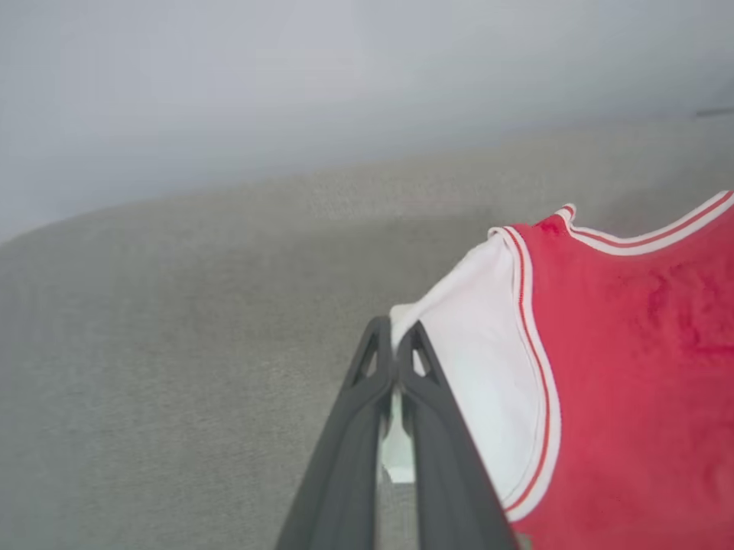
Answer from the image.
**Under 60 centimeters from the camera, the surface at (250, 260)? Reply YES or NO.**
YES.

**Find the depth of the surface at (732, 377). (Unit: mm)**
The surface at (732, 377) sits about 238 millimeters away.

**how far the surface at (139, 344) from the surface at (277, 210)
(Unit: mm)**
147 millimeters

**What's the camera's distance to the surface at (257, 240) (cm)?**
It's 32.0 centimeters away.

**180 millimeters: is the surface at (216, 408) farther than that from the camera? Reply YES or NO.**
YES.

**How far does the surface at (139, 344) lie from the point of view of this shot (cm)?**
Maybe 29.5 centimeters.

